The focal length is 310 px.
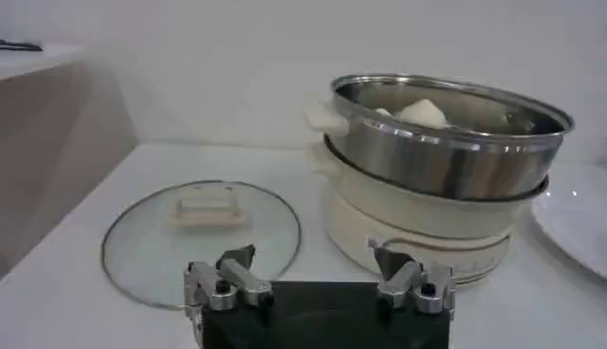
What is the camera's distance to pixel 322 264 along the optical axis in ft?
1.452

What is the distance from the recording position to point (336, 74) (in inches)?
27.24

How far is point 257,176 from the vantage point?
0.646 metres

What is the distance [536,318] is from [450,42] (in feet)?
1.766

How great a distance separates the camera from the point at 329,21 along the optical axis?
25.10 inches

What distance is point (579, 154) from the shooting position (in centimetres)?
79.8

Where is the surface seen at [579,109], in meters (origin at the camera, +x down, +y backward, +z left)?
(-0.155, -0.739, -0.662)

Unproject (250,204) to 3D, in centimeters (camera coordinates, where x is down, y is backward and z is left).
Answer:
(5.2, -55.6, 9.0)

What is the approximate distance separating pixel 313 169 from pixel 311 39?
1.170 ft

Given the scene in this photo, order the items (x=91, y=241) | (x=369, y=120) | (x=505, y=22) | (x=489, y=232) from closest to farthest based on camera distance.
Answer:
1. (x=369, y=120)
2. (x=489, y=232)
3. (x=91, y=241)
4. (x=505, y=22)

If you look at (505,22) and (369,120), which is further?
(505,22)

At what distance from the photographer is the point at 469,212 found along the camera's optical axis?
335 mm

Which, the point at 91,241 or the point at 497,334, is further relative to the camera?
the point at 91,241

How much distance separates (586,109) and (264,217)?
80.2 centimetres

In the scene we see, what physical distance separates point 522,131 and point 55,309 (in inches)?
25.06

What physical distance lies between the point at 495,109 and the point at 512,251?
223mm

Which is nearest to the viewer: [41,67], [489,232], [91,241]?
[489,232]

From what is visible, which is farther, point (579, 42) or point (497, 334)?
point (579, 42)

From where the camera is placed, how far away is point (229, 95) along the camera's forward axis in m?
0.712

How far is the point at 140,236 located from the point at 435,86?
0.521 m

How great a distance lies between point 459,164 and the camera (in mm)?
302

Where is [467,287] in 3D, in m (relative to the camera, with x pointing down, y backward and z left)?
(0.152, -0.417, -0.222)

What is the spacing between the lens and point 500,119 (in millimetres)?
471
